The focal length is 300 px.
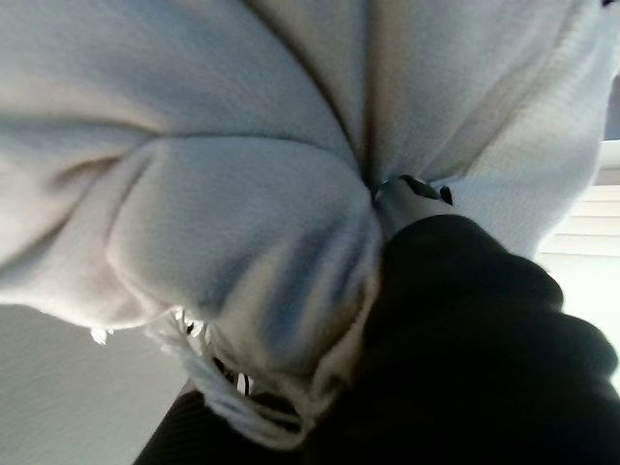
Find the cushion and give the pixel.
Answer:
[194,194]

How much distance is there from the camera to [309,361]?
55 mm
